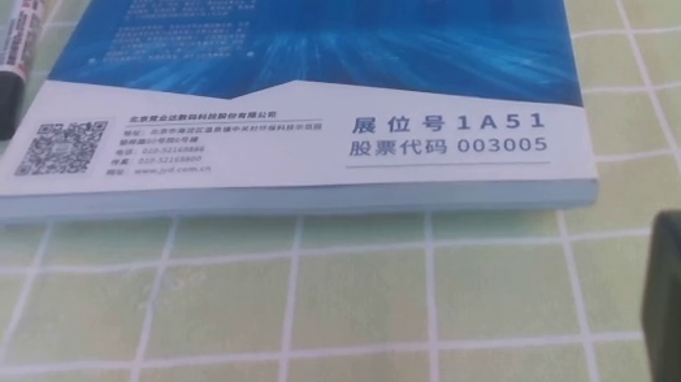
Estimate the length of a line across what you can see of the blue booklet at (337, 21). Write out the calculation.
Physical size ≈ 21.0 cm
Edge pixels: (76, 28), (565, 15)
Apparent size = √((565 − 76)² + (28 − 15)²) = 489 px
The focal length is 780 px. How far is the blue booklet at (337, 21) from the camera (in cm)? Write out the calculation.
Depth = focal length × physical size / apparent size = 780 × 21.0 / 489 = 33.5 cm
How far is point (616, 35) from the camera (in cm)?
35.6
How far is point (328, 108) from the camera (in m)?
0.29
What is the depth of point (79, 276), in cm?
28.1
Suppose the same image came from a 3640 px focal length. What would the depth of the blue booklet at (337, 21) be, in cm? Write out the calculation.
Depth = focal length × physical size / apparent size = 3640 × 21.0 / 489 = 156.3 cm
